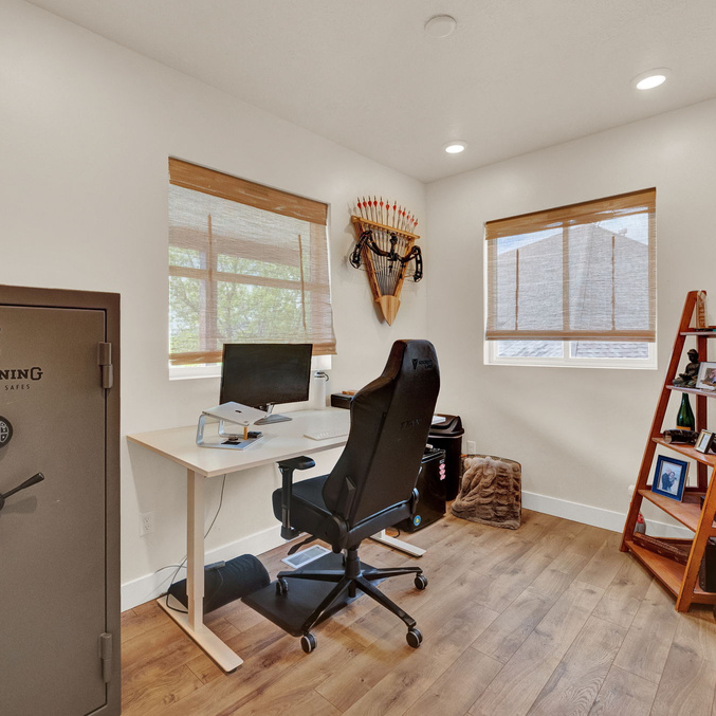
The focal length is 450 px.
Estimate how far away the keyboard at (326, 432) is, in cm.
216.8
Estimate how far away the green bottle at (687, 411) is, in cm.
254.1
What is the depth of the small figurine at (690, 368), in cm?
245.1
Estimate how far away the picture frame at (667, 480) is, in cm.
254.5
